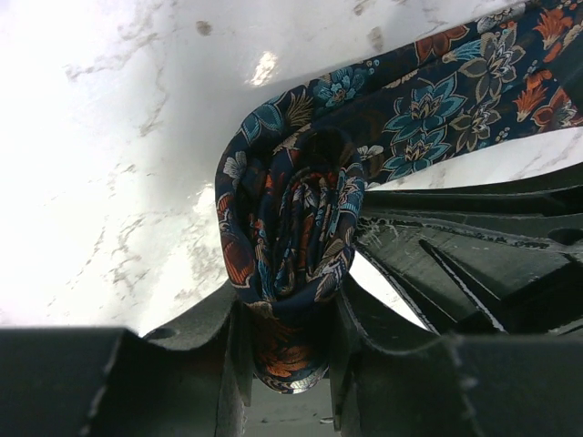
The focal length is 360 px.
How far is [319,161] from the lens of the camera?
0.481 ft

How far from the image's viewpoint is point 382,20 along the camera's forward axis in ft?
0.503

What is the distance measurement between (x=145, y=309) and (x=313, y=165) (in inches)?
5.37

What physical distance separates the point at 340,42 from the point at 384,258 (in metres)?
0.095

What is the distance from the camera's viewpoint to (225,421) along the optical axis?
0.073 m

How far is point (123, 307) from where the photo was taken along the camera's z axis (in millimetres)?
201

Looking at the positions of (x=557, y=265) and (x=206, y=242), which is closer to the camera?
(x=557, y=265)

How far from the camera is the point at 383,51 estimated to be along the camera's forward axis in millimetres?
162

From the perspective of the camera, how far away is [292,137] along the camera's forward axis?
152mm

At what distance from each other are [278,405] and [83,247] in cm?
23.3

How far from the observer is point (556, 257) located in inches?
4.73

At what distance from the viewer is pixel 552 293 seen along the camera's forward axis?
12.8 cm

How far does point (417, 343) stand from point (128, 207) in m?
0.146

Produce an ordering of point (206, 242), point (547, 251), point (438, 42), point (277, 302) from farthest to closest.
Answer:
1. point (206, 242)
2. point (438, 42)
3. point (547, 251)
4. point (277, 302)

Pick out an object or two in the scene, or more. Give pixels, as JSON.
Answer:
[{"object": "dark navy floral tie", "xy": [291, 228]}]

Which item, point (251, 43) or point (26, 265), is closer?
point (251, 43)

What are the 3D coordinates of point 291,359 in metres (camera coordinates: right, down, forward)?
(-0.002, 0.043, 0.111)

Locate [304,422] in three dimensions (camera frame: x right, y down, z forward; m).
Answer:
(0.008, 0.205, 0.359)
